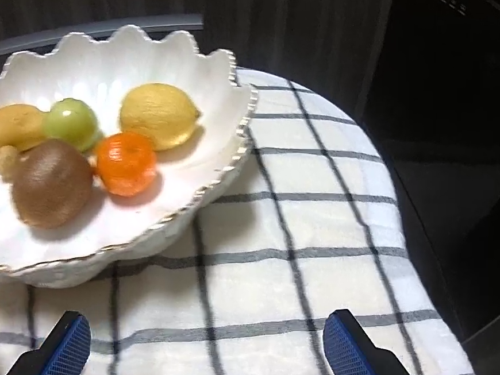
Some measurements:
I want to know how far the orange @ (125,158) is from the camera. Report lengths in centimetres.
About 23.8 cm
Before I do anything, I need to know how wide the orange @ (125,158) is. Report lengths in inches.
About 1.7 in
